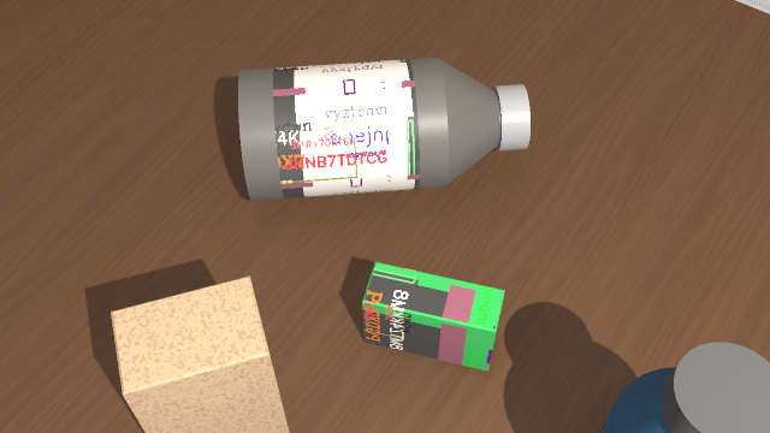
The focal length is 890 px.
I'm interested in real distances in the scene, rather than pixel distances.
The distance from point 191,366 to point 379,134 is 14.7 centimetres.
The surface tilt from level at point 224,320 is 0 deg.
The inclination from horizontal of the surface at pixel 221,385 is 90 deg.
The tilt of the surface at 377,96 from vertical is 75 deg.
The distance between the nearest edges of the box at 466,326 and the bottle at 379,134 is 4.6 centimetres.
